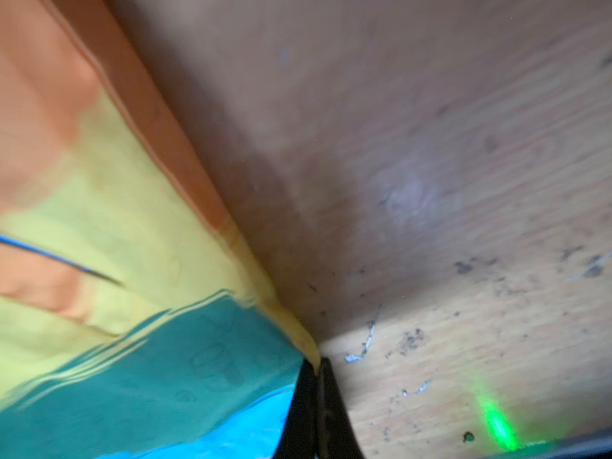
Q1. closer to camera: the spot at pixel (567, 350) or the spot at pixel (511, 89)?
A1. spot at pixel (511, 89)

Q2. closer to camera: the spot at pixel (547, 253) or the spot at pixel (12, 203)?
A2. spot at pixel (12, 203)

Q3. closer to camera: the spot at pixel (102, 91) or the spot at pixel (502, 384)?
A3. spot at pixel (102, 91)

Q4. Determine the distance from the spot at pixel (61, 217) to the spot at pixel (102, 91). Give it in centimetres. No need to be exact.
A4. 3

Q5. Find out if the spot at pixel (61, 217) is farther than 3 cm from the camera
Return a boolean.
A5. true

